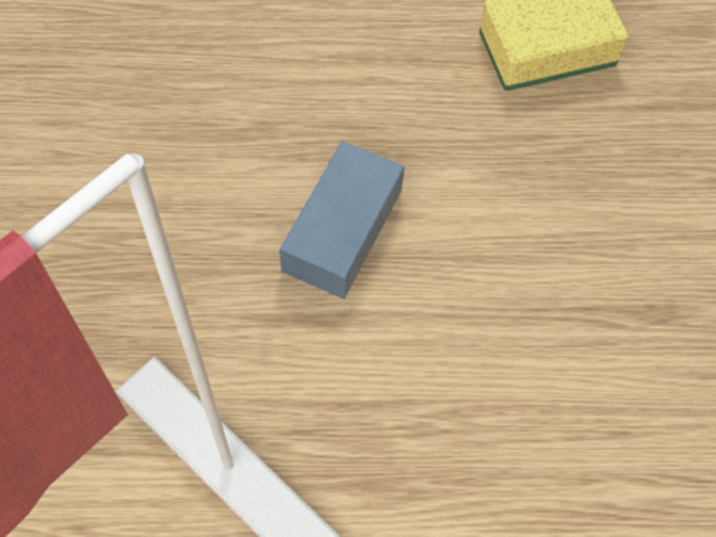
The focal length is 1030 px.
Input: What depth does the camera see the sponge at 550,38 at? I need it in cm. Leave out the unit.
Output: 70
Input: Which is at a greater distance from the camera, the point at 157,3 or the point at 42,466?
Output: point at 157,3
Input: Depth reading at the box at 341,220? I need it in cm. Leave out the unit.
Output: 63
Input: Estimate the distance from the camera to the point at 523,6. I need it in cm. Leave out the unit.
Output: 71
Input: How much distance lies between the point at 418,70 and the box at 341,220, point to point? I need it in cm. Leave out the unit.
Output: 15
